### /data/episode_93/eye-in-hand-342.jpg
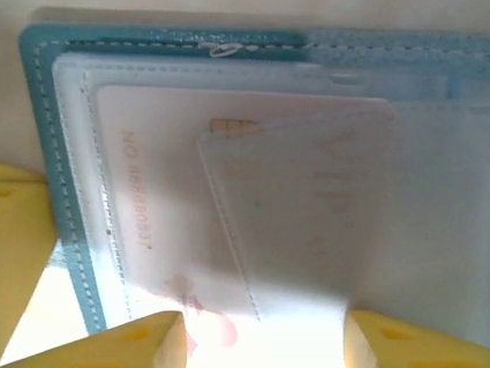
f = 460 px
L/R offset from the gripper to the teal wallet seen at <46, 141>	47 mm left
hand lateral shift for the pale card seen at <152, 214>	23 mm left
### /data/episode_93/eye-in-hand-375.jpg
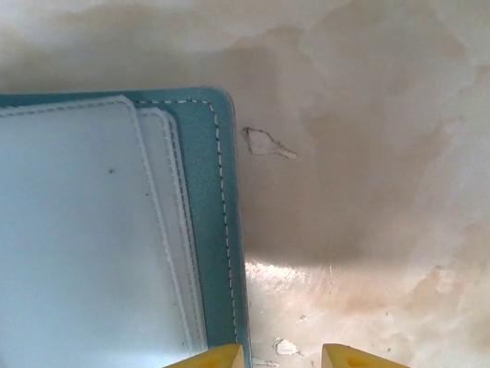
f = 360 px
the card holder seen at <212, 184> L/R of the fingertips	left
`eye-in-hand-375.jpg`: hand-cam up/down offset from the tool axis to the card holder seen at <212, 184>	39 mm up
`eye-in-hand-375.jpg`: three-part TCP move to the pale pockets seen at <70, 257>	62 mm left, 18 mm up, 21 mm forward
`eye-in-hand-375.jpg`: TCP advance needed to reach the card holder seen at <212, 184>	26 mm
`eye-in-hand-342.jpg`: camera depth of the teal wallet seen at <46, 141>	97 mm
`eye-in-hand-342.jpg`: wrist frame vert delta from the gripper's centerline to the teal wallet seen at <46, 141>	34 mm up
